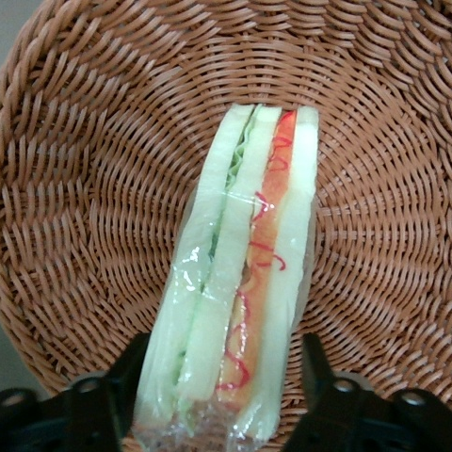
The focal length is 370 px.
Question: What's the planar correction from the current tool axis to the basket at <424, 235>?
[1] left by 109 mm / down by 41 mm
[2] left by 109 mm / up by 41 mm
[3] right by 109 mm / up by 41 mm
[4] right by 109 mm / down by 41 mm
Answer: [3]

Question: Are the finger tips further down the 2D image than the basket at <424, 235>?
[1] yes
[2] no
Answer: [1]

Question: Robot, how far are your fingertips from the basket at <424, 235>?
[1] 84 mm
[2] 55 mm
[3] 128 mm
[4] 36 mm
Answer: [3]

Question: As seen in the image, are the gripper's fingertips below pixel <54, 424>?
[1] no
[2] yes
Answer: [1]

